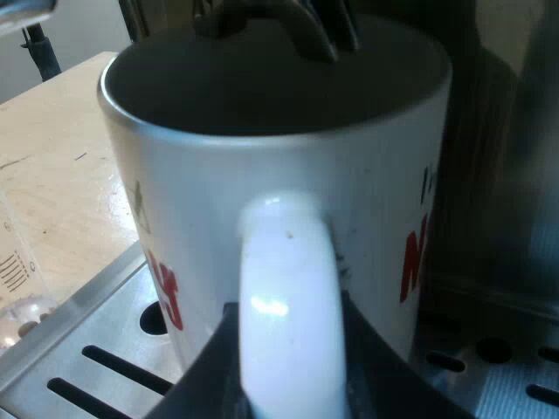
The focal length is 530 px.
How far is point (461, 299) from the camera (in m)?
0.186
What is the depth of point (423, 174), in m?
0.127
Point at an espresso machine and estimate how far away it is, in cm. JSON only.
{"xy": [484, 361], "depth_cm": 16.7}
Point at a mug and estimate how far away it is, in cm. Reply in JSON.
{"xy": [278, 170], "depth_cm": 10.5}
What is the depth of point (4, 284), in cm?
26.1
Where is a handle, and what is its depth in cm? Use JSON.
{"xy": [292, 348], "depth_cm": 8.2}
